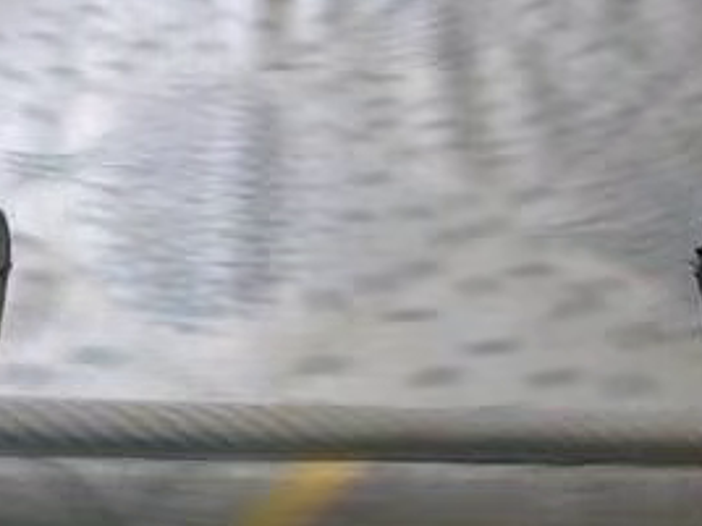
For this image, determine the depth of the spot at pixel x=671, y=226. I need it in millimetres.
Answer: 321 mm
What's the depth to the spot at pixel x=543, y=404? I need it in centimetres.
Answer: 26.3 cm
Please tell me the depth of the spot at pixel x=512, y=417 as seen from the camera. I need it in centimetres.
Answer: 25.8 cm
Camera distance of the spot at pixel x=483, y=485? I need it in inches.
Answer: 9.8 in
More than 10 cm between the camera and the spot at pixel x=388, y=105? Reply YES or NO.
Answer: YES
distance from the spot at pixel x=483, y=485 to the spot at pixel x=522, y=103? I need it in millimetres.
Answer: 153 mm
